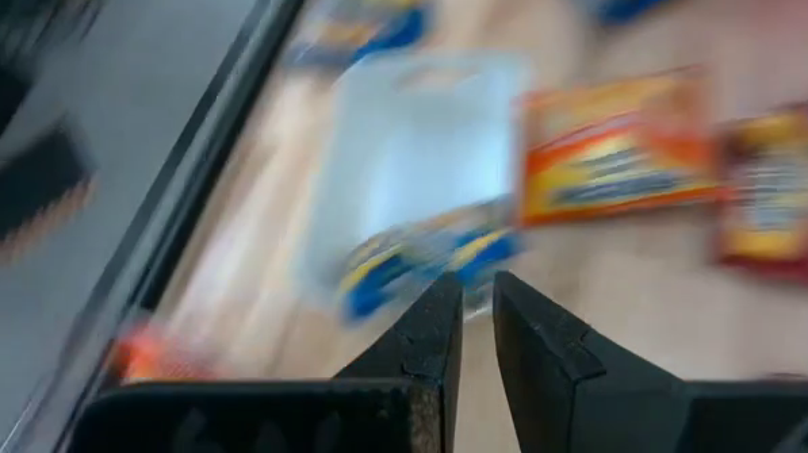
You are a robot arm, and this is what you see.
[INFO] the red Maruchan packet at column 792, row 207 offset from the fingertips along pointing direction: 171 mm
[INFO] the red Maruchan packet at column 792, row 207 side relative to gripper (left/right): Right
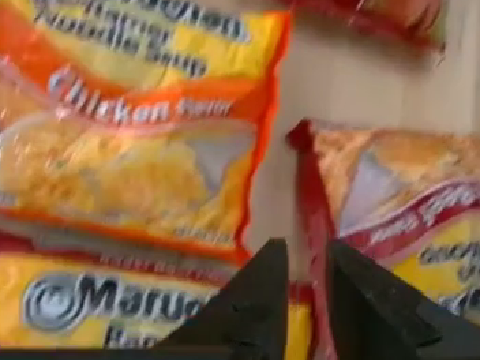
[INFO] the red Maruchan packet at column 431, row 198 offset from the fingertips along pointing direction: 87 mm
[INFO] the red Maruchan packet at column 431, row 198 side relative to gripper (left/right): Right
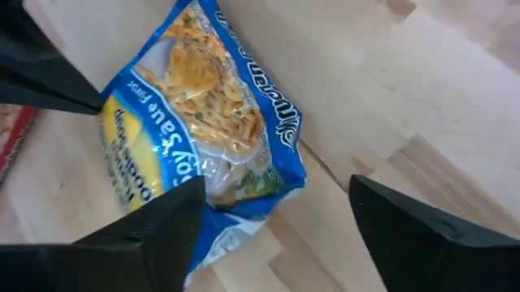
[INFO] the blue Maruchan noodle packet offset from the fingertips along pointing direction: 28 mm
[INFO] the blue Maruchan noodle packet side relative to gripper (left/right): Left
